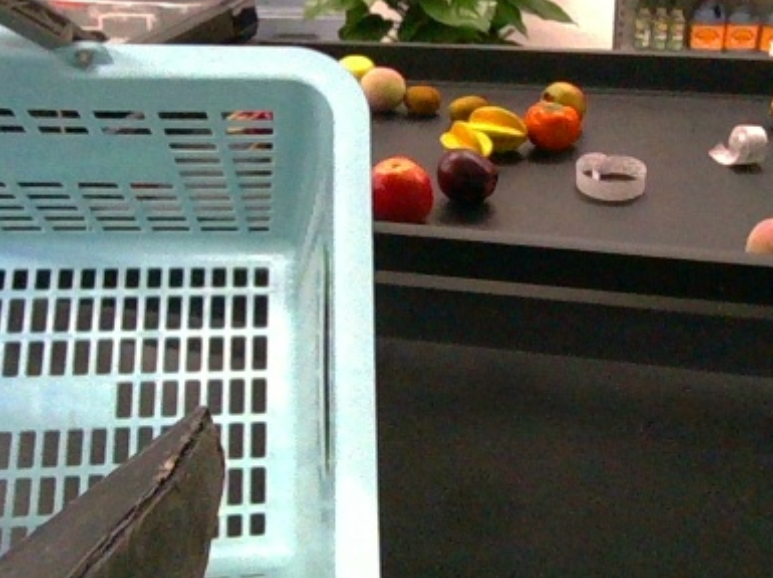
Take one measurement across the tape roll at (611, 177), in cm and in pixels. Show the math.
Physical size: about 10.4 cm
Opposite edges: (575, 178), (645, 178)
Size in pixels = 645 - 575 = 70 px
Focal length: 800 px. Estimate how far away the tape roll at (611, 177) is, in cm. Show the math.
Distance from the camera = focal length * physical size / size in pixels = 800 * 10.4 / 70 = 118.9 cm
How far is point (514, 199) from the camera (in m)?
1.160
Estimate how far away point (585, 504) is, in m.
0.667
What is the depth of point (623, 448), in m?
0.720
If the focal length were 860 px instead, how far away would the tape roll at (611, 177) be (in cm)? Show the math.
Distance from the camera = focal length * physical size / size in pixels = 860 * 10.4 / 70 = 127.8 cm
